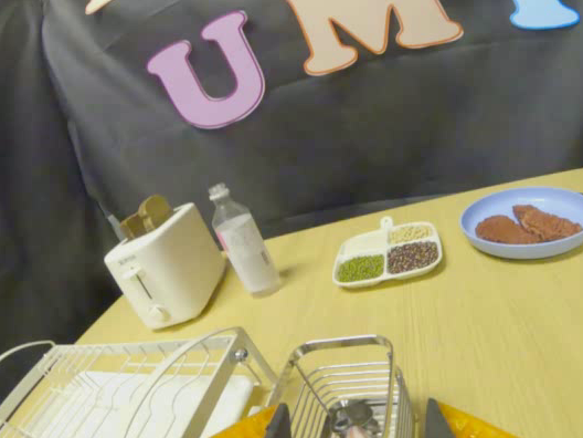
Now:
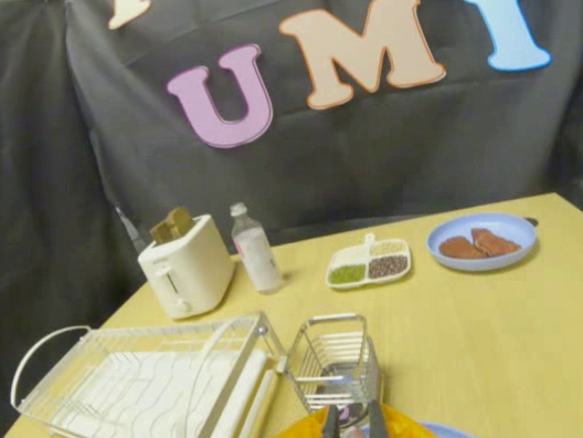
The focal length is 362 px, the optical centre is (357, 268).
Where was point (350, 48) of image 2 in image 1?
[350, 7]
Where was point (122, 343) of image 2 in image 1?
[87, 362]
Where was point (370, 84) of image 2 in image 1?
[376, 45]
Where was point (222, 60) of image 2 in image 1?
[205, 31]
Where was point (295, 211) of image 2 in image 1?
[296, 196]
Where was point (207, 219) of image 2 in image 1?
[188, 208]
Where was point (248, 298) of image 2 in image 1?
[239, 301]
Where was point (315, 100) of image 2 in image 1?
[313, 65]
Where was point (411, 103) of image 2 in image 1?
[424, 67]
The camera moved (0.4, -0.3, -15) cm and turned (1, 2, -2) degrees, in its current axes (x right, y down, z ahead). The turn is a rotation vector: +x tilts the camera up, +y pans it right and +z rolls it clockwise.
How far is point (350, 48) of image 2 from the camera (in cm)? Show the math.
In image 1: (350, 7)
Lens distortion: too large to triangulate
Depth by eye: about 73.0 cm
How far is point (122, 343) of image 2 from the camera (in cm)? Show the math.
In image 1: (87, 362)
Lens distortion: too large to triangulate
Depth by eye: about 64.4 cm
